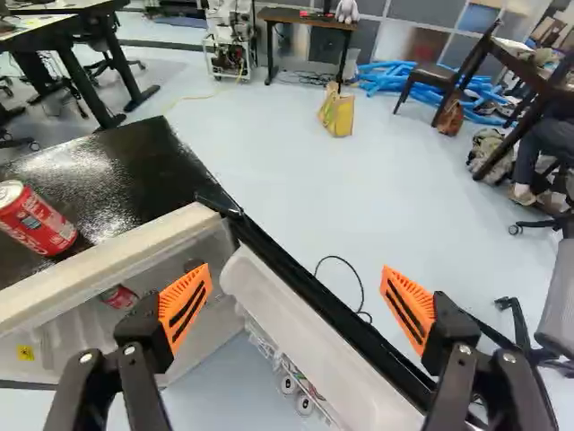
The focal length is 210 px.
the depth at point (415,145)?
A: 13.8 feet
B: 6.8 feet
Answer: B
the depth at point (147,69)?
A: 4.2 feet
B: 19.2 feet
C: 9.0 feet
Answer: C
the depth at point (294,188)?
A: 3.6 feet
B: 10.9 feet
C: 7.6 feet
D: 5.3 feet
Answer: D
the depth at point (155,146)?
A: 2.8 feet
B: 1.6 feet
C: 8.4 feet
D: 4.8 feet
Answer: B
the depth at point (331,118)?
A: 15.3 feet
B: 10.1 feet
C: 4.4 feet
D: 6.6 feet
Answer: D
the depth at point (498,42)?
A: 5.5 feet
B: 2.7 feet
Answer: A
